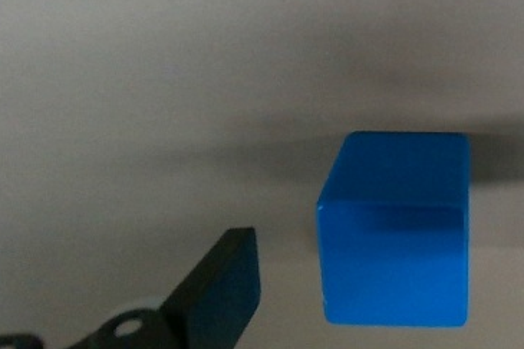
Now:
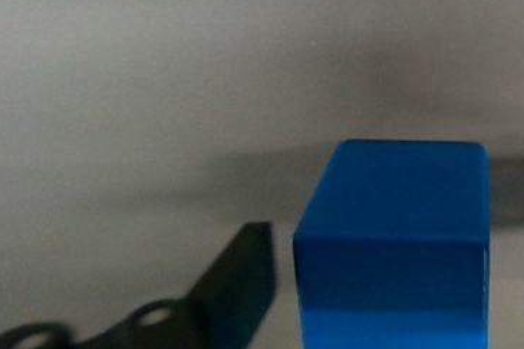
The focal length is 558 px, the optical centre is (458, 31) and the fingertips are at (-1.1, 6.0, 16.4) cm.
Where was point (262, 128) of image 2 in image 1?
[277, 99]
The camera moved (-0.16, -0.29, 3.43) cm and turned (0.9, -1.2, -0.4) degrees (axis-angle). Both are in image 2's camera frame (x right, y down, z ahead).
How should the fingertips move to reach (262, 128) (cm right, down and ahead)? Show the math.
Same point in image 1: (277, 99)
Lens distortion: small
With the camera's turn undone = (277, 99) rotated by (-0.9, 1.2, 0.4) degrees = (289, 106)
Shift in x = 289 - 262 = 27 px
Pixels from centre = 289 - 458 = -169 px
Depth = (focal length × move right - pixels from centre × move ahead) / shift = (558 × (-0.16) - (-169) × 3.43) / 27 = (-89.28 - (-579.67)) / 27 = 490.39 / 27 = 18.2 cm
Right of the camera = (x - centre x) × depth / focal length = (262 - 458) × 18.2 / 558 = -6.4 cm
Down from the camera = (y - centre y) × depth / focal length = (128 - 31) × 18.2 / 558 = 3.2 cm
Offset = (right, down, depth) - fingertips = (-6.4, 3.2, 18.2) - (-1.1, 6.0, 16.4) = (-5.3, -2.8, 1.8) cm
Between the fingers? no
